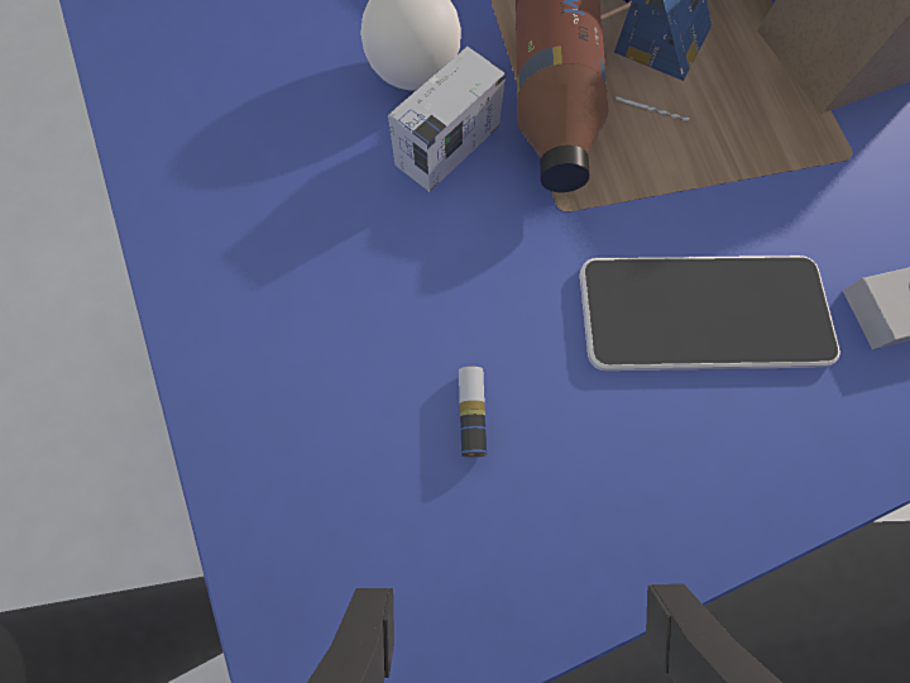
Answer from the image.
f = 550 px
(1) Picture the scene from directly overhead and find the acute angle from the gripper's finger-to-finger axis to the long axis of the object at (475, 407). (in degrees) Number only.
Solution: 89
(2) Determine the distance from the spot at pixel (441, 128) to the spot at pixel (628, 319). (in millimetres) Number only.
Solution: 160
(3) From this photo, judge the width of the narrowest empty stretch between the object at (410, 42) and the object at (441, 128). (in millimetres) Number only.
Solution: 11
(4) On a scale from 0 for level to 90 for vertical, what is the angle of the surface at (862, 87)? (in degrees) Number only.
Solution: 90
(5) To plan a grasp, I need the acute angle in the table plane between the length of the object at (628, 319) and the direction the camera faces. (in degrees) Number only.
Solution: 87
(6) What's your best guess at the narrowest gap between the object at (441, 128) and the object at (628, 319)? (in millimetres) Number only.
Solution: 110
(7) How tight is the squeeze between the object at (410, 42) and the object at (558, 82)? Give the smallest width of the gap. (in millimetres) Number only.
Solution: 38
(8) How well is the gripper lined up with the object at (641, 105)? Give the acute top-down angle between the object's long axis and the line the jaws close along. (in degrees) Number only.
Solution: 21
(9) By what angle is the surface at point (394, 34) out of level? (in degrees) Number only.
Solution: 49
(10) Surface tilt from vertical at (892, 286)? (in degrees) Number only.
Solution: 90
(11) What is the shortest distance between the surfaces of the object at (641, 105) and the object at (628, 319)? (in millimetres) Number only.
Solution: 109
